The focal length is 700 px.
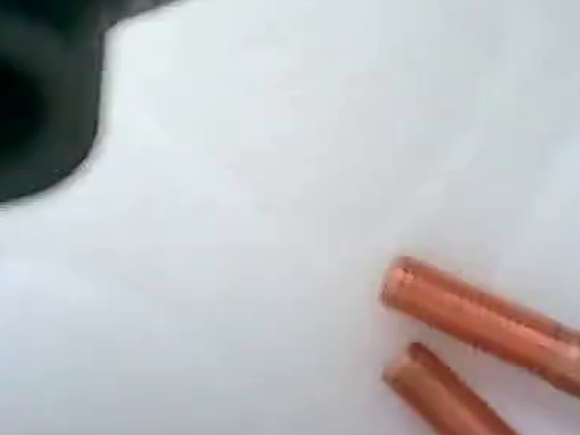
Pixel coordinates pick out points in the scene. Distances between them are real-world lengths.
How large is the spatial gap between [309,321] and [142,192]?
7.4cm

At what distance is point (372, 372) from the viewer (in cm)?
24.7

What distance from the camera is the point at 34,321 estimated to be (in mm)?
236

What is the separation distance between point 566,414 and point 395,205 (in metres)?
0.096

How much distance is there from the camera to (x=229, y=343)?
24.3 cm

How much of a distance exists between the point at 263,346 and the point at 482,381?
0.258 ft

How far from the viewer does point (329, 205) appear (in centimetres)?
24.9

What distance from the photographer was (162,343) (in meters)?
0.240

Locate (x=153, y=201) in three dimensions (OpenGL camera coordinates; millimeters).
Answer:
(-48, 6, -243)

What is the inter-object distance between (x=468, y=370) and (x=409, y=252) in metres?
0.047

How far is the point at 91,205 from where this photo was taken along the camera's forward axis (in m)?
0.241

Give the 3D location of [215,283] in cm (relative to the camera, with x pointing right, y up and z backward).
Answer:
(-2.6, -2.3, -24.4)

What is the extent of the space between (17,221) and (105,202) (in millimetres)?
30

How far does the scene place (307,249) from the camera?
24.7cm

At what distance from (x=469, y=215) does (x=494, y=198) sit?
0.011 m

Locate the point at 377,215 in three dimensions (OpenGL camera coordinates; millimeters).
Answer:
(31, 1, -250)

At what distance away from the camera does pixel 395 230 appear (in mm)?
251

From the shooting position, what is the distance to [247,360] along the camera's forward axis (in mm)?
243
